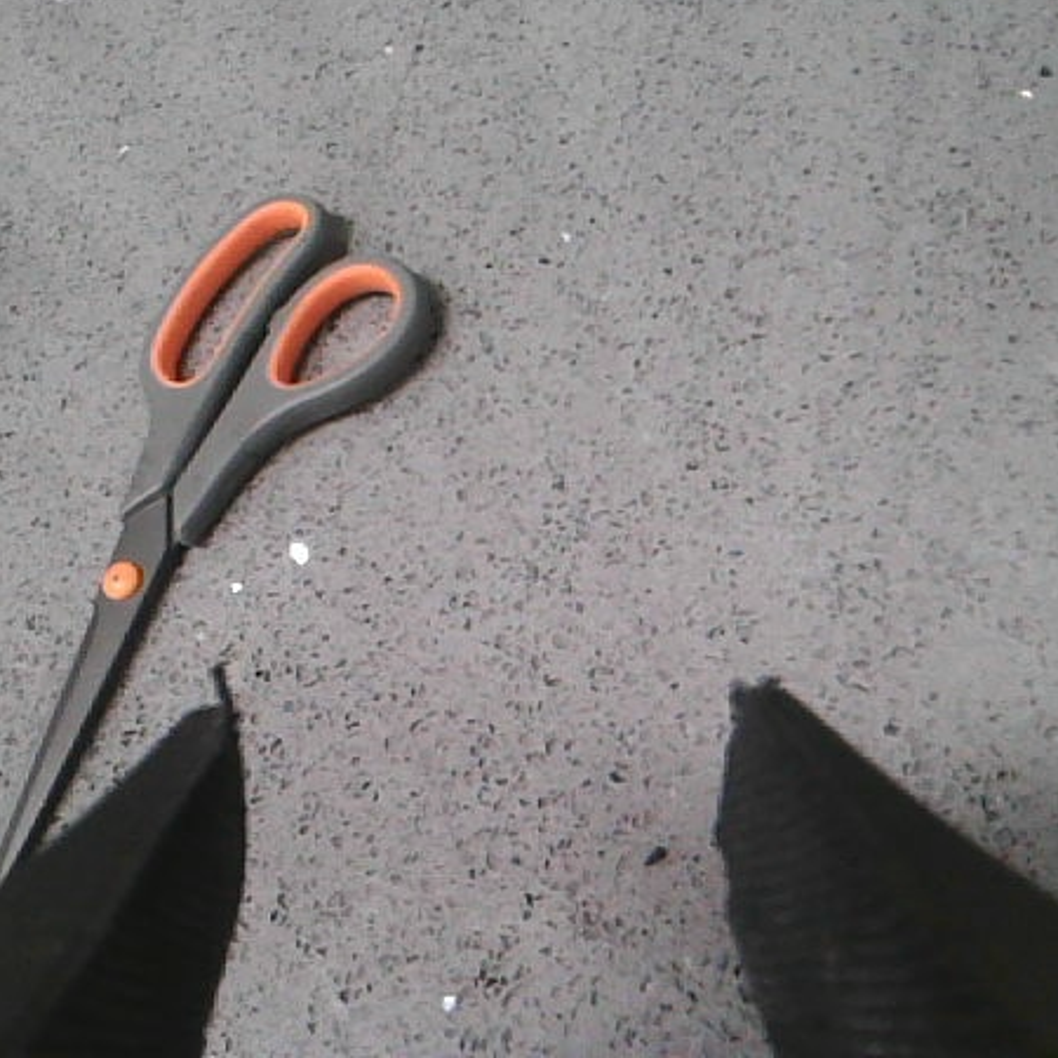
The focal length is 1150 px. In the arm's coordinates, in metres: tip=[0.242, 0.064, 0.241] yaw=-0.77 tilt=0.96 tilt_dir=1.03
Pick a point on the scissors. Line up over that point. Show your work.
Scissors: pixel (217, 422)
Spot straight below the gripper: (703, 969)
Error right in the image ≈ -0.108 m
Error up in the image ≈ 0.137 m
Image right, in the arm's axes = (cos(yaw), sin(yaw)) = (cos(-0.77), sin(-0.77)) = (0.718, -0.696)
Image up, in the arm's axes = (-sin(yaw), cos(yaw)) = (0.696, 0.718)
Move = error right × image right + error up × image up = -0.108 × (0.718, -0.696) + 0.137 × (0.696, 0.718) = (0.018, 0.174) m
Target = tip + move = (0.242, 0.064) + (0.018, 0.174) = (0.260, 0.238) m
Length of the move = √(0.018² + 0.174²) = 0.175 m
Lined up before moving (within 0.02 m)? 0.175 ≥ 0.02, so no
